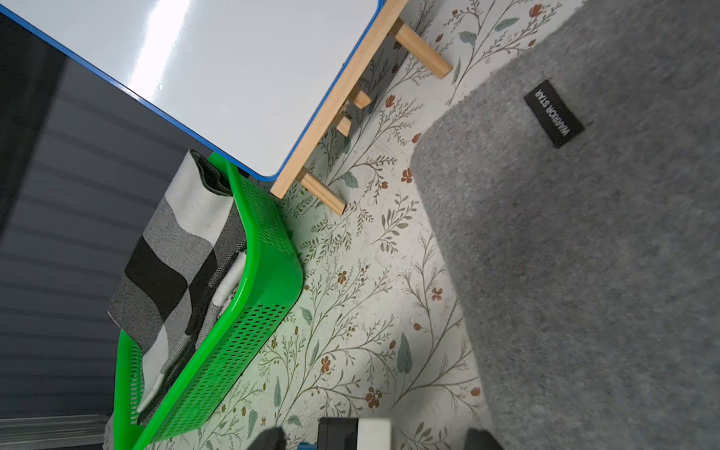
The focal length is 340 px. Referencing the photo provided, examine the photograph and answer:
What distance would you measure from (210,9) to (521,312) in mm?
327

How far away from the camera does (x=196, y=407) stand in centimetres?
45.1

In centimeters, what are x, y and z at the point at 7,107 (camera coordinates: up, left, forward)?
(13.9, 45.4, 48.4)

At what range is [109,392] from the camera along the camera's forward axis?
2.697ft

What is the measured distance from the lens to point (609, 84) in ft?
0.70

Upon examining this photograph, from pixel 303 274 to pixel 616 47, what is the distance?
0.38 meters

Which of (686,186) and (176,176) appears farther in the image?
(176,176)

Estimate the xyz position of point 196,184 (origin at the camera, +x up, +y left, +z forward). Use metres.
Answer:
(0.049, 0.220, 0.485)

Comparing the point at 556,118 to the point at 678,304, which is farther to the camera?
the point at 556,118

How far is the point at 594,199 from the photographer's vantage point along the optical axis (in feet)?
0.66

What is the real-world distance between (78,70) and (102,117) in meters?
0.06

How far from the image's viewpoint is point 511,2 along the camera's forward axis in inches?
13.63

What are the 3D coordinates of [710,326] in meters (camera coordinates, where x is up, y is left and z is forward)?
(-0.044, -0.163, 0.147)

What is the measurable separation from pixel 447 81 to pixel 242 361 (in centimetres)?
40.3

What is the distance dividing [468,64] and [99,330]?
0.81 meters

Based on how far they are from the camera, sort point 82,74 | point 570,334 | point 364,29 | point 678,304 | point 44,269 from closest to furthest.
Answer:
point 678,304
point 570,334
point 364,29
point 82,74
point 44,269

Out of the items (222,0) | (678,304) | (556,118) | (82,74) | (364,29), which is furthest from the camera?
(82,74)

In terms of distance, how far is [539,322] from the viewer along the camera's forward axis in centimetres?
20.1

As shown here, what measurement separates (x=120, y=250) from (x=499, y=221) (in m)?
0.67

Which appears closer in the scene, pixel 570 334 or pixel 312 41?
pixel 570 334

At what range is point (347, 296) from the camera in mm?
386

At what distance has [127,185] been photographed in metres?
0.59

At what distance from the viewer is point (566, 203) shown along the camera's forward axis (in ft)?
0.70
